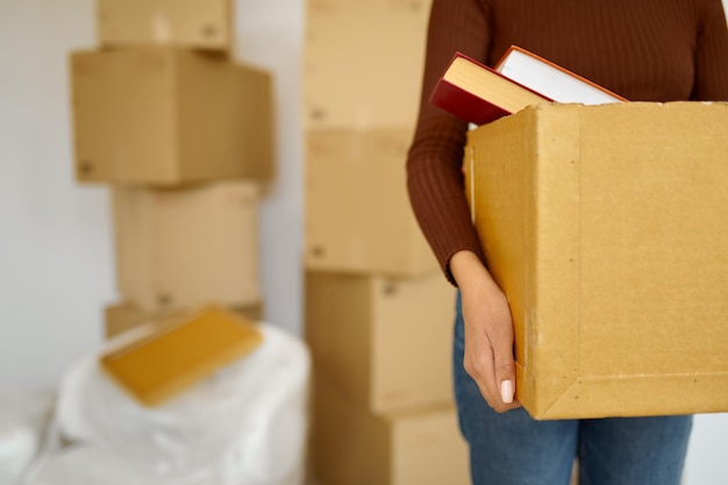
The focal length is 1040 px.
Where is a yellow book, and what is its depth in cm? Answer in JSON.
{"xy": [179, 352], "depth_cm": 200.5}
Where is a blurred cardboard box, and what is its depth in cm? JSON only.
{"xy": [169, 116], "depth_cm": 223.8}
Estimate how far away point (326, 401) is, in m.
2.559
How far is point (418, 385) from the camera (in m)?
2.243
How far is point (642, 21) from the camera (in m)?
1.151
